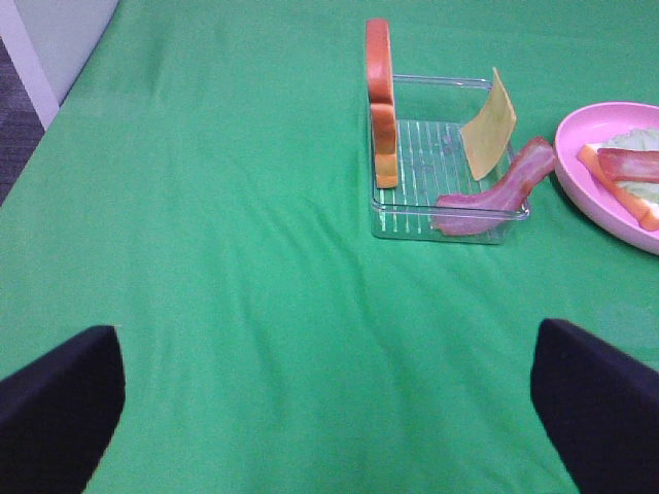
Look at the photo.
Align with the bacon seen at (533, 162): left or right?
right
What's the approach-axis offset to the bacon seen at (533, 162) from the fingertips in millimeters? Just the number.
316
